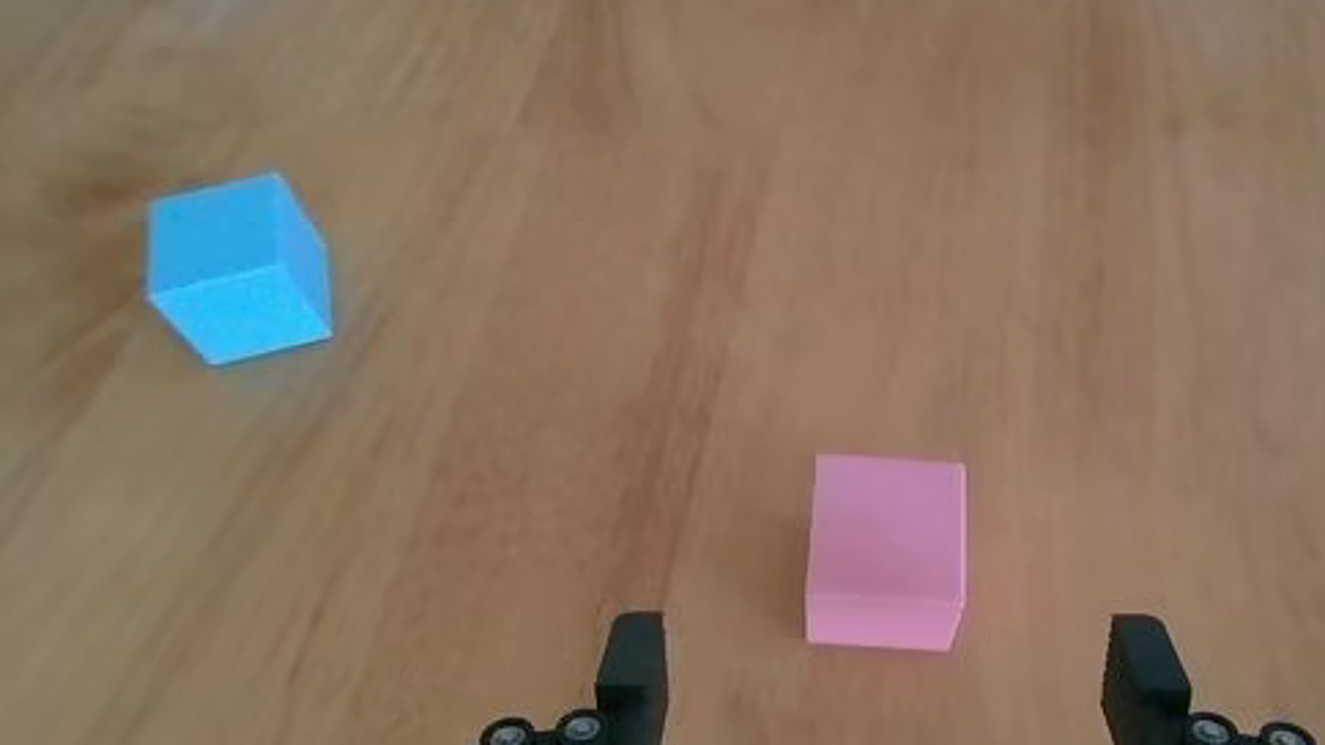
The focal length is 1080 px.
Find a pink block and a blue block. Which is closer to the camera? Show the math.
Pink block: at (885, 584), depth ≈ 20.4 cm
Blue block: at (234, 250), depth ≈ 24.8 cm
Compare the depths: 20.4 < 24.8
Closer to the camera: pink block
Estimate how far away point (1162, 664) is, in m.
0.158
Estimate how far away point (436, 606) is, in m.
0.234
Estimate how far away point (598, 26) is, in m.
0.333
